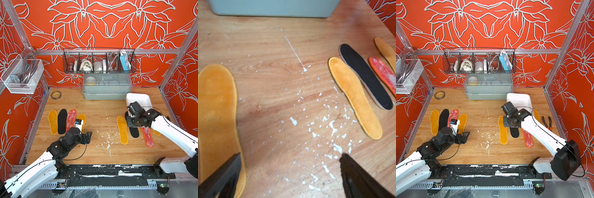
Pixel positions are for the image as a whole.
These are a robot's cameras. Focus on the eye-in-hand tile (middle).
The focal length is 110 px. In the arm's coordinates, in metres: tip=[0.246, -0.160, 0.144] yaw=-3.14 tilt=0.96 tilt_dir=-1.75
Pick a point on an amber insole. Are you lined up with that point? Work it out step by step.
Amber insole: at (214, 111)
Going straight down, the gripper lands at: (271, 157)
Gap right in the image ≈ -0.112 m
Gap up in the image ≈ 0.072 m
Image right, in the arm's axes = (cos(yaw), sin(yaw)) = (cos(-3.14), sin(-3.14)) = (-1.000, -0.002)
Image up, in the arm's axes = (-sin(yaw), cos(yaw)) = (0.002, -1.000)
Move = gap right * image right + gap up * image up = -0.112 * (-1.000, -0.002) + 0.072 * (0.002, -1.000) = (0.112, -0.072) m
Goal = tip + move = (0.246, -0.160) + (0.112, -0.072) = (0.358, -0.232) m
Length of the move = sqrt(0.112^2 + (-0.072)^2) = 0.133 m
Lined up (within 0.02 m)? 0.133 >= 0.02, so no
